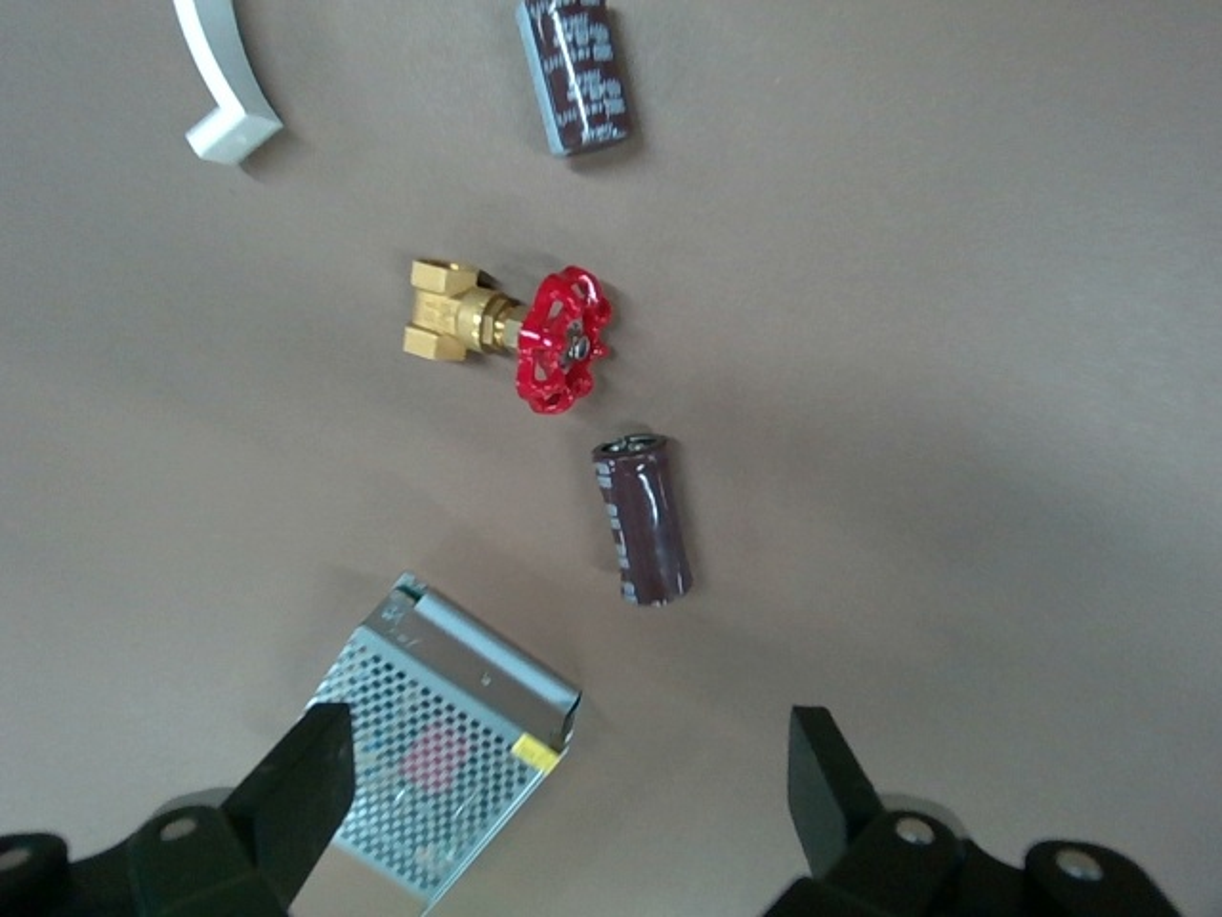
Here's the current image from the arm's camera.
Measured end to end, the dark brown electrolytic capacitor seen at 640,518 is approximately 0.067 m.
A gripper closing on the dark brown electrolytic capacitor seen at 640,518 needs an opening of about 0.027 m.
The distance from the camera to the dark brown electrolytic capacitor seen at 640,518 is 0.283 m.
